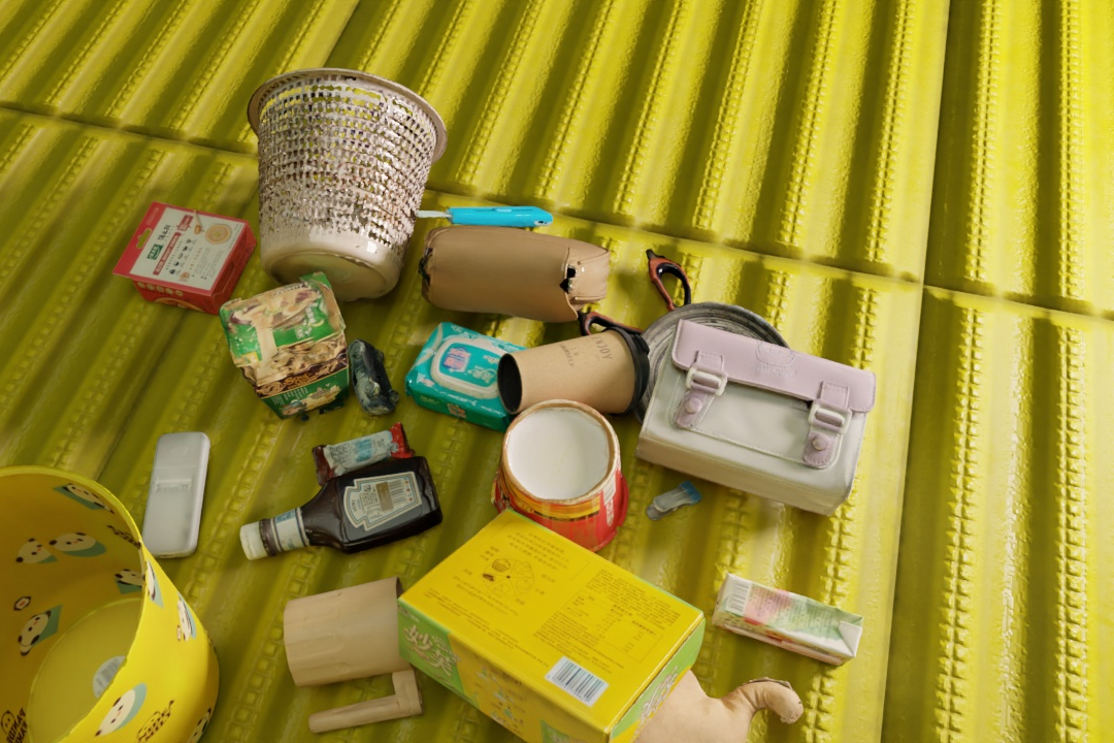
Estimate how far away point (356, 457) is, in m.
0.968
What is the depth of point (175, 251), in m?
1.095
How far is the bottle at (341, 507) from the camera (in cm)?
93.8
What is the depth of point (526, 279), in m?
0.968
